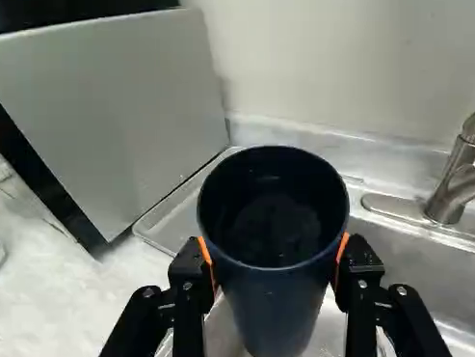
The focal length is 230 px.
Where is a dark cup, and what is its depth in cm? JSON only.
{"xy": [274, 204], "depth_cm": 17.5}
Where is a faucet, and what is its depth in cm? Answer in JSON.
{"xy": [470, 175], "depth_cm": 30.2}
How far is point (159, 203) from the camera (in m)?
0.452
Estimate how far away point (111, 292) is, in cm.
34.2
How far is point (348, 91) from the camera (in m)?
0.459
